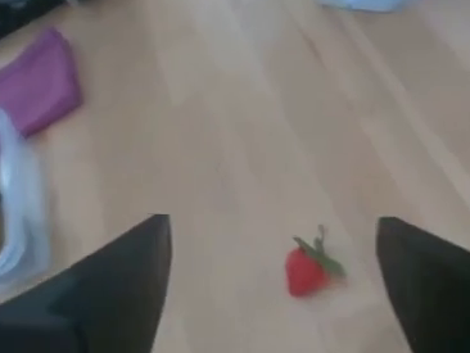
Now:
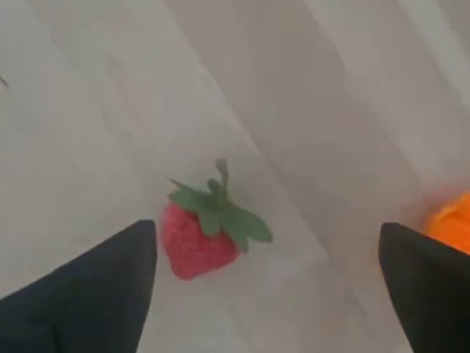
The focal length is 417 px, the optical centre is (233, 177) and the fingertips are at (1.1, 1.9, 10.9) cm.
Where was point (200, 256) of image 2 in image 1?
[305, 276]
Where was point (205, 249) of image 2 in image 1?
[308, 273]
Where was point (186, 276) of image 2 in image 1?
[295, 295]
